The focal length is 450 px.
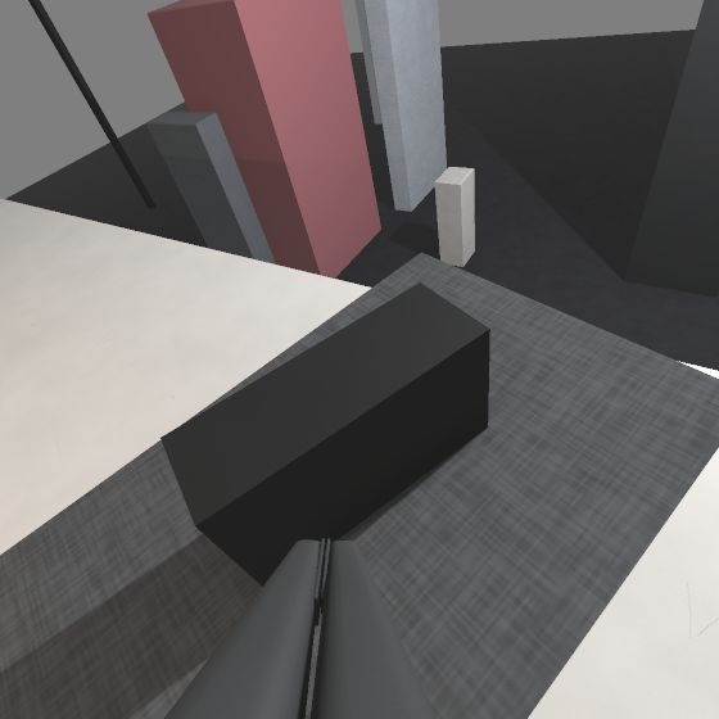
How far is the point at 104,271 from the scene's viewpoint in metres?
0.49

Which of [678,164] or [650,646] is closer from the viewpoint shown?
[650,646]

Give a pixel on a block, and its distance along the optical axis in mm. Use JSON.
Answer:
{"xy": [334, 430], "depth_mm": 186}

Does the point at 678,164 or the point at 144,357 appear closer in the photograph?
the point at 144,357

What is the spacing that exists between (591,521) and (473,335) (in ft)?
0.36

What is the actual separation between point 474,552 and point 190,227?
2.80 meters

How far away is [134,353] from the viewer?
383 millimetres

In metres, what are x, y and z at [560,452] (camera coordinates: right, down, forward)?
(0.111, 0.051, 0.247)

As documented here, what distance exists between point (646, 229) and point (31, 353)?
67.07 inches

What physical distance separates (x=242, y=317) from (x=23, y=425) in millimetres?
187

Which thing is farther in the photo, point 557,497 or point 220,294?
point 220,294

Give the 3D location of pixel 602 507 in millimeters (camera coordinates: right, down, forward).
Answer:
(121, 74, 223)

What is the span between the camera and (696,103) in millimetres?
1193

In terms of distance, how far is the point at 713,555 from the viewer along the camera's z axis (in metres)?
0.20

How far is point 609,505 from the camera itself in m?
0.22

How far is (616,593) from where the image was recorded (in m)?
0.20

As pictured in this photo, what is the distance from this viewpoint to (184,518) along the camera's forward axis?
10.43 inches

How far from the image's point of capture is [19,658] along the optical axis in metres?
0.23
